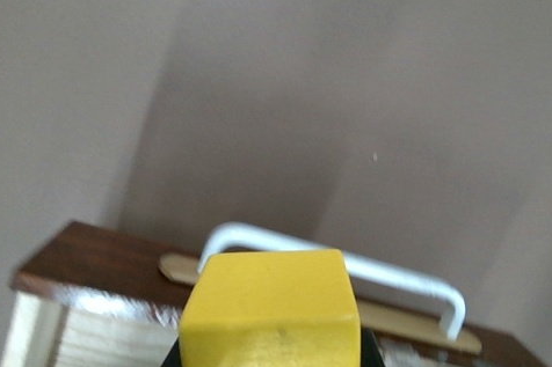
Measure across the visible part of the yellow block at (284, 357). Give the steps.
Real span ~ 4.9 cm
Edges: (181, 357), (360, 357)
Apparent span = 360 - 181 = 179 px
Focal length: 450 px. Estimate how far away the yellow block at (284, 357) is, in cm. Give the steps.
Distance = focal length * real span / apparent span = 450 * 4.9 / 179 = 12.3 cm
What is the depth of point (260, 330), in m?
0.121
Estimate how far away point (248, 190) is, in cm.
38.9
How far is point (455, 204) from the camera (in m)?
0.424
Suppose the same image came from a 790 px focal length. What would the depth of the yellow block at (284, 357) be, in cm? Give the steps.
Distance = focal length * real span / apparent span = 790 * 4.9 / 179 = 21.6 cm
